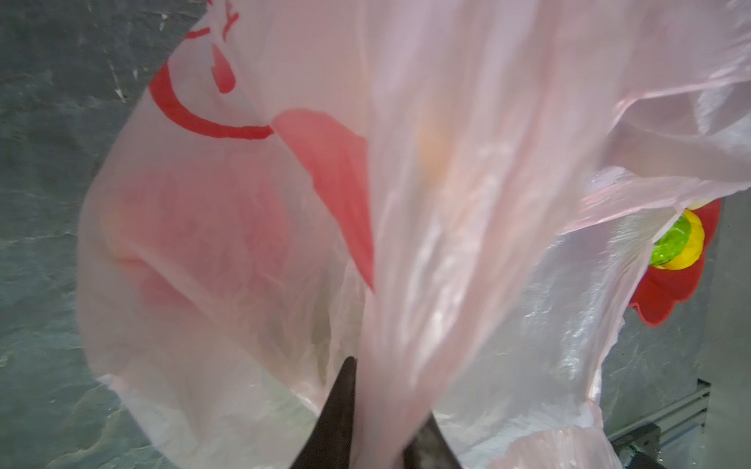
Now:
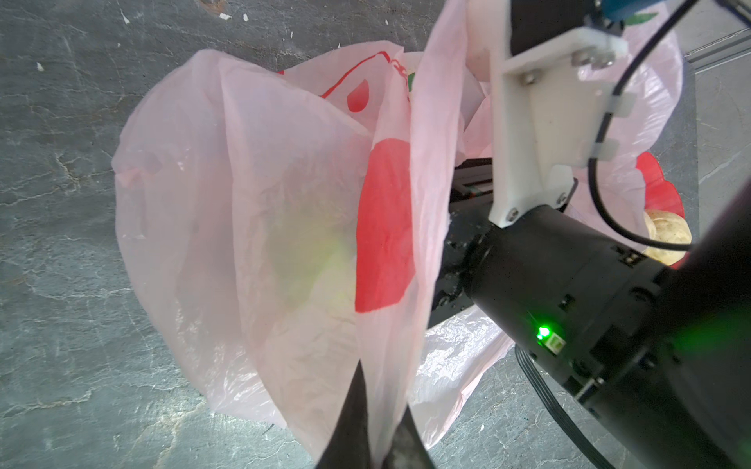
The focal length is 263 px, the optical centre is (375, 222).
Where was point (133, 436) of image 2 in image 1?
[72, 400]
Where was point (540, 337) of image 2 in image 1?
moved
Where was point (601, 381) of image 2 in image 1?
moved
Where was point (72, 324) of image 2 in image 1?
out of view
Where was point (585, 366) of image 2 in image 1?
moved
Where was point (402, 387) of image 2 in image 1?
moved
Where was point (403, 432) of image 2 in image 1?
on the gripper
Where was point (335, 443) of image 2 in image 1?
on the gripper
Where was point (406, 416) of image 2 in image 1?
on the gripper
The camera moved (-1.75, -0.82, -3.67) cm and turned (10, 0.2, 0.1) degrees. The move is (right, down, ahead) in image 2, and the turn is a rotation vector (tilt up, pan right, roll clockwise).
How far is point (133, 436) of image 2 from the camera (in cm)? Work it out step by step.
In image 1: (72, 400)
Lens distortion: small, but non-square pixels can throw off triangulation
Depth: about 16.2 cm
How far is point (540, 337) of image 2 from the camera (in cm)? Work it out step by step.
In image 1: it moved, so can't triangulate
Depth: about 9.7 cm
